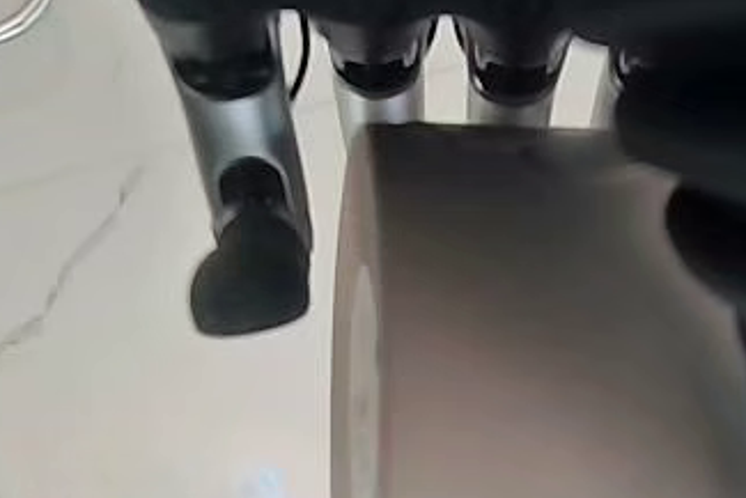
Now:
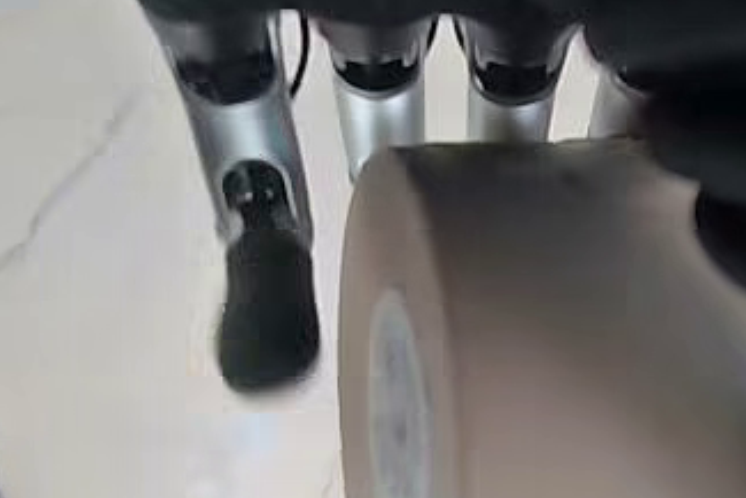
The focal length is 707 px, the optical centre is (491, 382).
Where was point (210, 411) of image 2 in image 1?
[226, 468]
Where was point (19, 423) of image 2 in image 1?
[41, 489]
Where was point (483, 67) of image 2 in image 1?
on the gripper
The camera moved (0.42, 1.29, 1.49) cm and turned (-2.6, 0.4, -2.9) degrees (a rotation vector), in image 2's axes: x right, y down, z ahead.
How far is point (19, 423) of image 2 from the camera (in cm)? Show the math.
In image 1: (41, 489)
Lens distortion: small
Without the rotation = (41, 489) rotated by (2.6, -0.4, 2.9) degrees = (32, 434)
Parallax in x = 32 - 19 = 13 px
Pixels from centre = 32 - 491 = -459 px
Depth = (focal length * move right - pixels from centre * move ahead) / parallax = (707 * 0.42 - (-459) * 1.49) / 13 = (296.94 - (-683.91)) / 13 = 980.85 / 13 = 75.5 cm
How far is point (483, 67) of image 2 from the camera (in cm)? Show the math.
In image 1: it moves with the camera, so can't triangulate
Estimated depth: about 11.3 cm
